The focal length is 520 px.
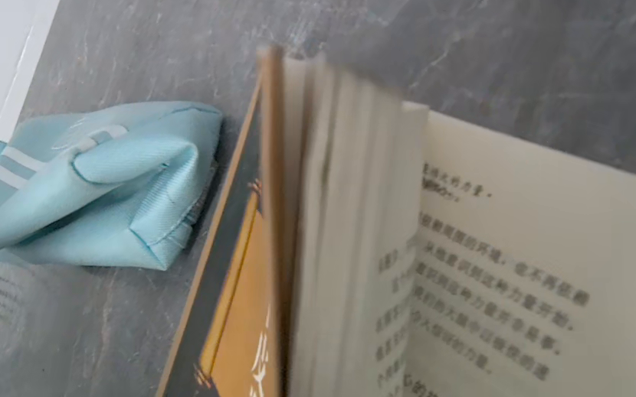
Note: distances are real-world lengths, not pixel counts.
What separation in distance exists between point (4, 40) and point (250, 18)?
1.208 ft

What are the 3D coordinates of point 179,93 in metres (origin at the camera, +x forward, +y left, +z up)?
(0.272, 0.072, 0.049)

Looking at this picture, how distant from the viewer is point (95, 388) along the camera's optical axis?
0.274 m

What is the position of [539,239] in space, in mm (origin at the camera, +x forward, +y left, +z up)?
(119, -51, -10)

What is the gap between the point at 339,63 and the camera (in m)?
0.192

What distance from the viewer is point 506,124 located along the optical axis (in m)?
0.140

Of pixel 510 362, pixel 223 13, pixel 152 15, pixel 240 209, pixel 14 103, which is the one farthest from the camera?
pixel 14 103

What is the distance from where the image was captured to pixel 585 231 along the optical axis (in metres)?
0.115

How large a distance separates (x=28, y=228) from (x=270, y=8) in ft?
0.449

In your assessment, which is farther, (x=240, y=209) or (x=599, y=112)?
(x=240, y=209)

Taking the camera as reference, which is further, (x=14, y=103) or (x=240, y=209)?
(x=14, y=103)

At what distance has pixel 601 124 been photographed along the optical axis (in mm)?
124

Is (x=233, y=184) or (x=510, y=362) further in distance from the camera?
(x=233, y=184)

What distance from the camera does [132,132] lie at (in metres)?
0.196

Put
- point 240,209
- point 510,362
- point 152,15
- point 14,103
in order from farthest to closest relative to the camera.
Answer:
point 14,103 → point 152,15 → point 240,209 → point 510,362

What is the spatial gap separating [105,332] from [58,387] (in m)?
0.067

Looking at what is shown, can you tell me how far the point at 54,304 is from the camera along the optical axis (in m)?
0.338

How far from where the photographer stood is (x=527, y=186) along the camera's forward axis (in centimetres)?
12.8

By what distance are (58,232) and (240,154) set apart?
105mm

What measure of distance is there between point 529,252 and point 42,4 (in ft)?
1.672

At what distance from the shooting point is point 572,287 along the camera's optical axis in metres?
0.113

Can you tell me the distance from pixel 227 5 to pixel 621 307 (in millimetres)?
211

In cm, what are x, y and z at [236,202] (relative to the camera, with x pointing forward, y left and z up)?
(20.3, 3.3, -0.3)
